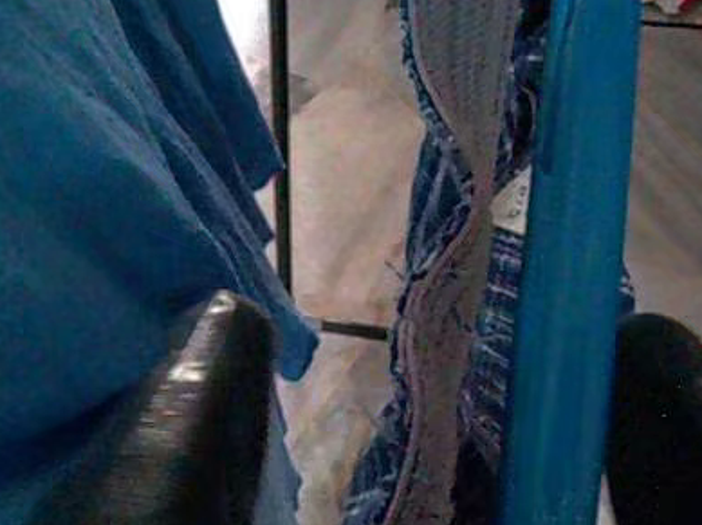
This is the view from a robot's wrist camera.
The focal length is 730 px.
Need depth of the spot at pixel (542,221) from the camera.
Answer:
8.3 cm
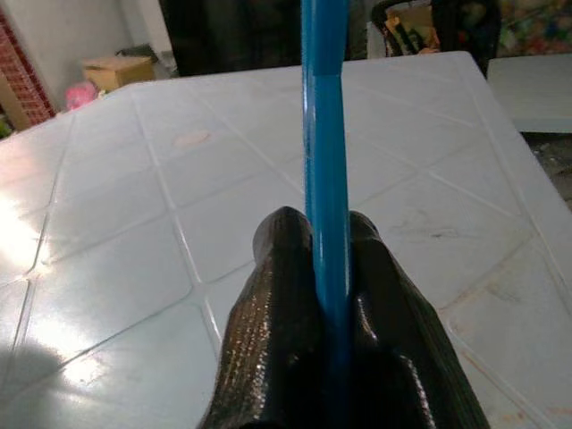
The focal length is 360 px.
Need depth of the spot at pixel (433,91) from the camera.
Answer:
51.5 cm
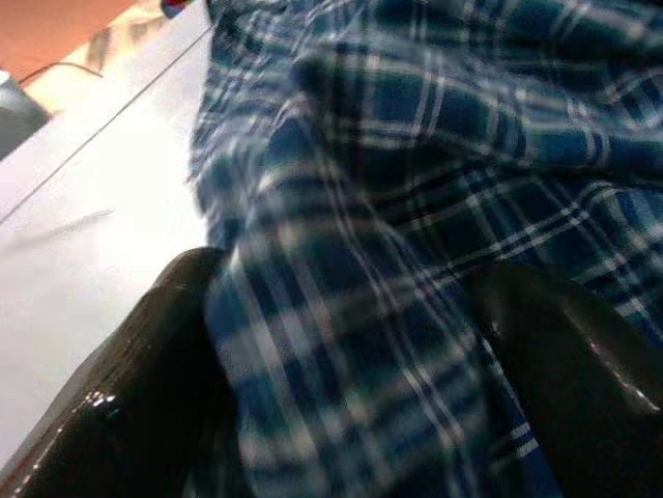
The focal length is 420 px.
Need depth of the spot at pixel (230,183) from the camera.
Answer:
10.5 cm
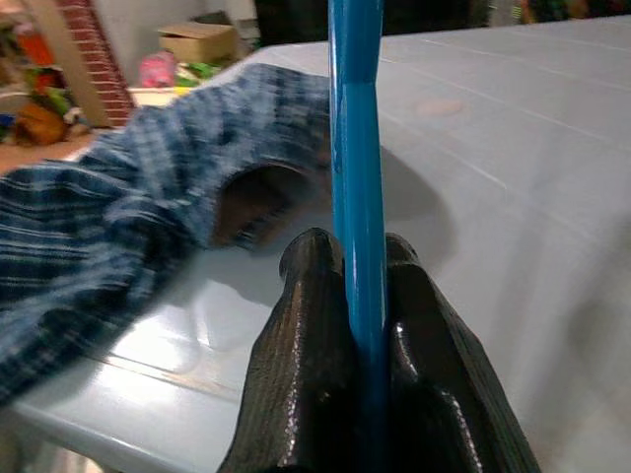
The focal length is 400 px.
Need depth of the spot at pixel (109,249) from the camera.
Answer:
26.3 cm
